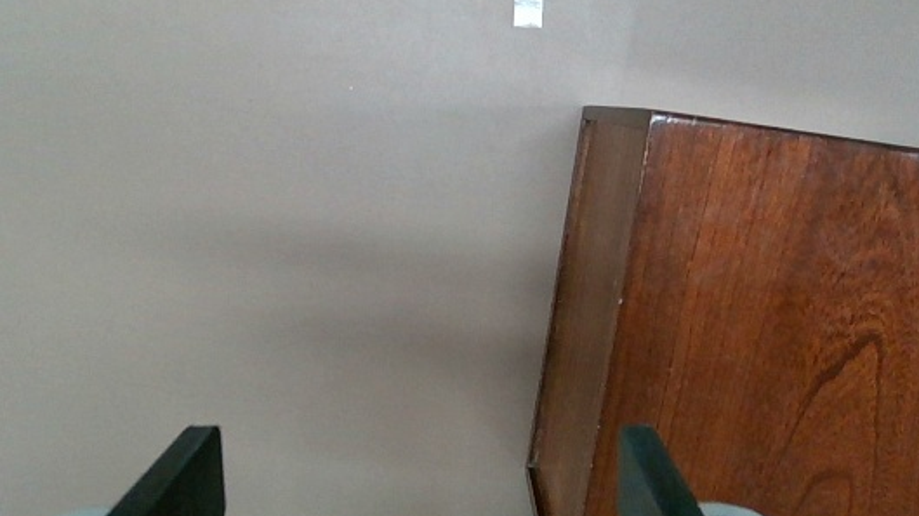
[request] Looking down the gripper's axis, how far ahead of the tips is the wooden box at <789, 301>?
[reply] Roughly 23.3 centimetres.
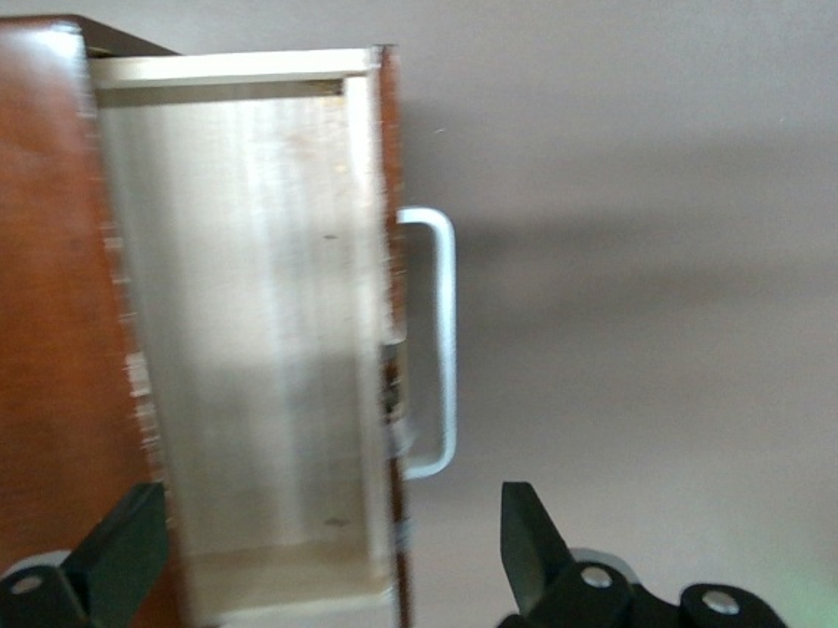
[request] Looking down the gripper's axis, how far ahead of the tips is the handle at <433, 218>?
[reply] Roughly 16.4 centimetres.
